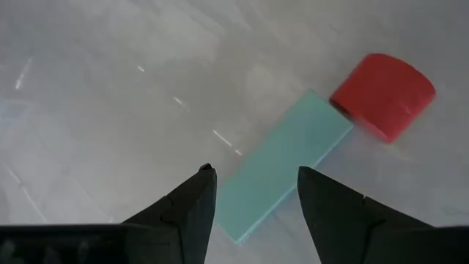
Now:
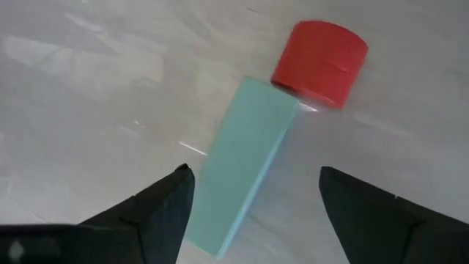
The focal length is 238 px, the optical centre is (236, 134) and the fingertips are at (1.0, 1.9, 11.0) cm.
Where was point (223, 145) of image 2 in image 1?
[266, 148]
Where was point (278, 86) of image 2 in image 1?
[335, 106]
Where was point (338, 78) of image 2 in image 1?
[396, 116]
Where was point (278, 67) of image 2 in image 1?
[339, 89]
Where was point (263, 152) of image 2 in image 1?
[305, 164]
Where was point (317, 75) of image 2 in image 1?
[379, 110]
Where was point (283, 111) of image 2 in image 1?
[333, 132]
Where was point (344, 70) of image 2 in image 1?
[406, 112]
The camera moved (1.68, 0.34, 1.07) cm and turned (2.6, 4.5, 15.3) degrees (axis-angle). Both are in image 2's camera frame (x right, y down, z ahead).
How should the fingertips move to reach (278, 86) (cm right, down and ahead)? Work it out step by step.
Same point in image 1: (335, 106)
Lens distortion: small
With the camera's turn undone = (335, 106) rotated by (-2.6, -4.5, -15.3) degrees = (304, 96)
Parallax in x = 304 - 278 = 26 px
Pixels from centre = 304 - 236 = 68 px
Depth = (focal length * move right - pixels from centre * move ahead) / parallax = (238 * 1.68 - 68 * 1.07) / 26 = (399.84 - 72.76) / 26 = 327.08 / 26 = 12.6 cm
Right of the camera = (x - centre x) * depth / focal length = (278 - 236) * 12.6 / 238 = 2.2 cm
Down from the camera = (y - centre y) * depth / focal length = (86 - 134) * 12.6 / 238 = -2.5 cm
From the fingertips = (right, down, depth) - fingertips = (2.2, -2.5, 12.6) - (1.0, 1.9, 11.0) = (1.2, -4.4, 1.6) cm
Is that point where the fingertips would close? no
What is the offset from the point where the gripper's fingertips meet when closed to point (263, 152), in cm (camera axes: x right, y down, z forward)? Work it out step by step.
Same point in image 1: (305, 164)
Lens distortion: small
With the camera's turn undone = (305, 164) rotated by (-2.6, -4.5, -15.3) degrees = (292, 158)
Parallax in x = 292 - 263 = 29 px
Pixels from centre = 292 - 236 = 56 px
Depth = (focal length * move right - pixels from centre * move ahead) / parallax = (238 * 1.68 - 56 * 1.07) / 29 = (399.84 - 59.92) / 29 = 339.92 / 29 = 11.7 cm
Right of the camera = (x - centre x) * depth / focal length = (263 - 236) * 11.7 / 238 = 1.3 cm
Down from the camera = (y - centre y) * depth / focal length = (152 - 134) * 11.7 / 238 = 0.9 cm
From the fingertips = (right, down, depth) - fingertips = (1.3, 0.9, 11.7) - (1.0, 1.9, 11.0) = (0.3, -1.0, 0.7) cm
Is that point where the fingertips would close? maybe
